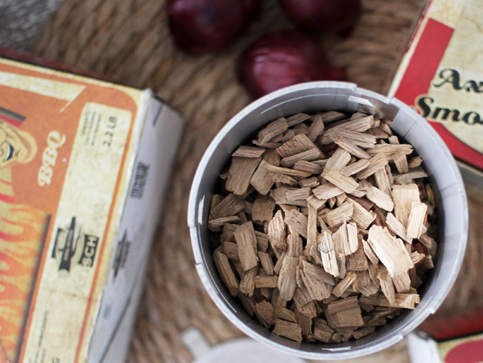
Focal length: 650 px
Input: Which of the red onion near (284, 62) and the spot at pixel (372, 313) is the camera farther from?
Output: the red onion near (284, 62)
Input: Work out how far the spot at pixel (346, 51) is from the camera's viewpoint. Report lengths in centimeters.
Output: 31.5cm
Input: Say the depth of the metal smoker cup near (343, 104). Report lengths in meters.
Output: 0.241m
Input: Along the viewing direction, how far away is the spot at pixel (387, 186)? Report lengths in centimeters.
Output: 23.3cm
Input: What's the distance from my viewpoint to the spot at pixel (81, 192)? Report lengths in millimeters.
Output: 246mm
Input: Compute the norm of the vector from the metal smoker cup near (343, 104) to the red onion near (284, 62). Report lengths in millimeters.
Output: 60mm
